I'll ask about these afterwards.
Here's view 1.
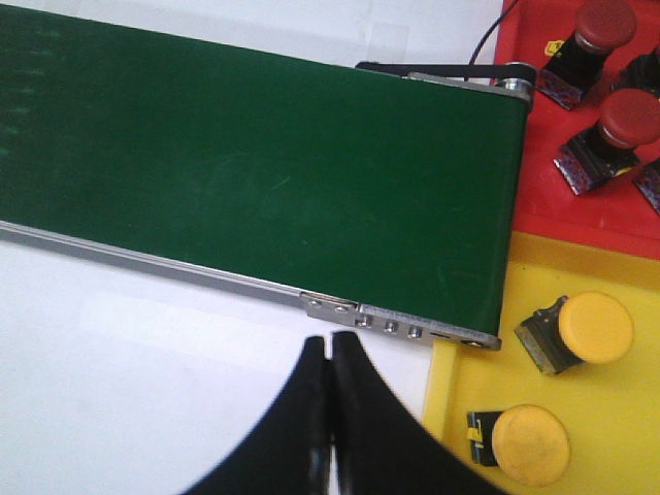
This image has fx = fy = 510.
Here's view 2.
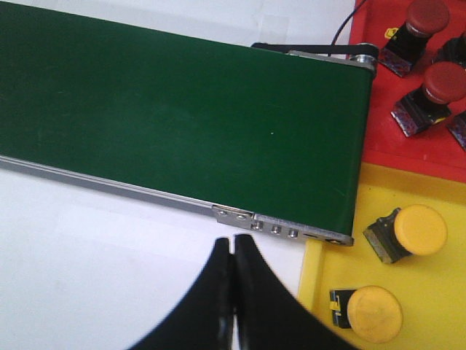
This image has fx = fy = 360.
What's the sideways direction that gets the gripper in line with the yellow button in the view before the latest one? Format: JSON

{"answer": "right"}

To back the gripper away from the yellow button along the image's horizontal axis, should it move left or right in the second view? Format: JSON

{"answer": "left"}

